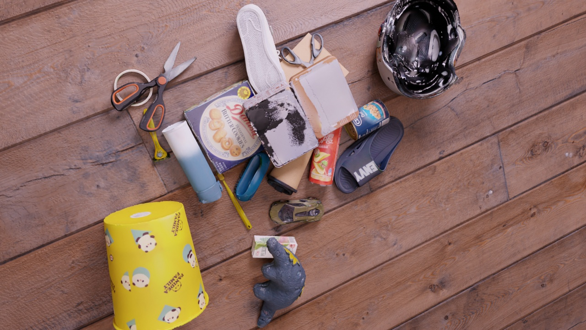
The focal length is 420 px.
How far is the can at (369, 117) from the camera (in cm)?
116.1
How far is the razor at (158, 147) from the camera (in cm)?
103.6
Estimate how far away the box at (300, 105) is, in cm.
103.5
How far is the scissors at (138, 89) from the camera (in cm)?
100.3
